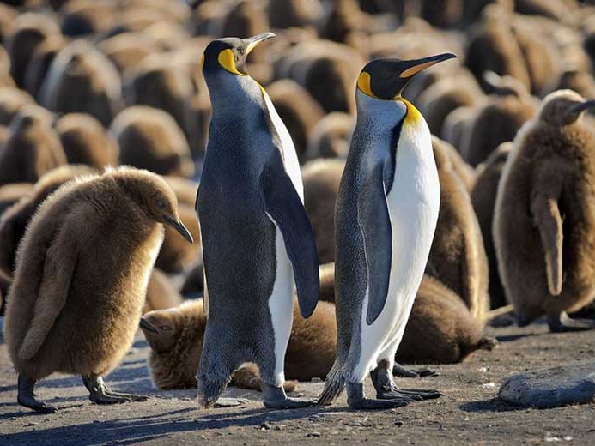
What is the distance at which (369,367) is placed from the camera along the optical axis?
9.29 m

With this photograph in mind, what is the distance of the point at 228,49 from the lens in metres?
9.73

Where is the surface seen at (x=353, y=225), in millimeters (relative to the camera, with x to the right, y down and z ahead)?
(207, 8, 9281)

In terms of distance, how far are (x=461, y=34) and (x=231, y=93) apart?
41.2 m

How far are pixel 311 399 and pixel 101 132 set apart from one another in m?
18.5

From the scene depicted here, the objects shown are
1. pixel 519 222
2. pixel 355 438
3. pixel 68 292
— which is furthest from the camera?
pixel 519 222

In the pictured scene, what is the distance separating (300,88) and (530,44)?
24.2 ft

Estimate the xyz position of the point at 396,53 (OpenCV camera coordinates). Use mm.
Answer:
(1615, -2773, 40876)

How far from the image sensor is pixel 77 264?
1020 centimetres

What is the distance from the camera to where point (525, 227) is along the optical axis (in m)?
14.1

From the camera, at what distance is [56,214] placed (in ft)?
34.3

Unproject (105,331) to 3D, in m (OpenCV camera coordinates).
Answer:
(-0.79, 0.45, 10.24)

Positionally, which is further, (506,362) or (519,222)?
(519,222)

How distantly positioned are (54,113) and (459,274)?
23.2 m

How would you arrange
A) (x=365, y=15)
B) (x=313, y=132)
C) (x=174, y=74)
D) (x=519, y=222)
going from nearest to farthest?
(x=519, y=222), (x=313, y=132), (x=174, y=74), (x=365, y=15)

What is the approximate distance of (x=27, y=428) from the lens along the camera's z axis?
940 cm

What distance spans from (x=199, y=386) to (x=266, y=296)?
433 millimetres

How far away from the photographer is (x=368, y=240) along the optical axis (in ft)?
29.8

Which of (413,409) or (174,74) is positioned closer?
(413,409)

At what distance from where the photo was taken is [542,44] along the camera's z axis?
3981cm

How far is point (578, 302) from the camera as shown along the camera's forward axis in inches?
556

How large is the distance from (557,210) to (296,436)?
5.71m

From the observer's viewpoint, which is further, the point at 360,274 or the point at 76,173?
the point at 76,173
